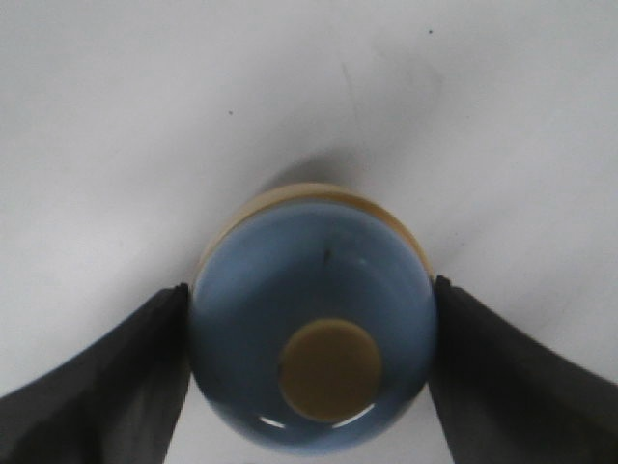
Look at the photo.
The spot at pixel (140,358) or the spot at pixel (573,152): which one is nearer the camera?
=> The spot at pixel (140,358).
What distance is the spot at pixel (379,412) from the camera at? No need to be exact.
=> Around 9 cm.
Quick sanity check: the spot at pixel (54,318) more than 7.5 cm out from the camera? Yes or no?
=> Yes.
How far off is the spot at pixel (36,200) from whoever took this picture? No need to be exact.
=> Around 16 cm.
